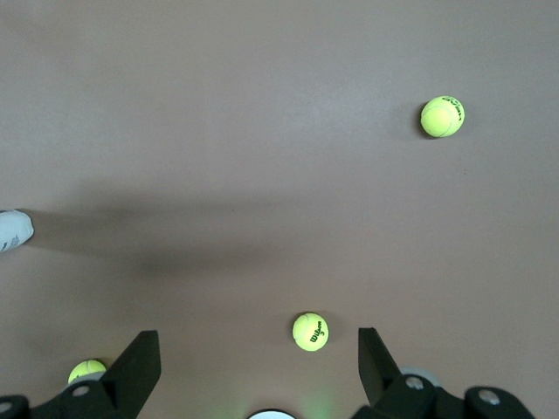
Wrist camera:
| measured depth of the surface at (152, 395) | 72.2 cm |
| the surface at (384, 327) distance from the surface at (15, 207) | 76.6 cm |
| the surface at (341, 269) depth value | 65.7 cm |
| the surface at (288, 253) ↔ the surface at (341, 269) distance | 10.8 cm |
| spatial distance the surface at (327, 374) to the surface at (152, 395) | 37.9 cm |
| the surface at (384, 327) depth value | 67.7 cm |
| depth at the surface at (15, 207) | 65.2 cm |
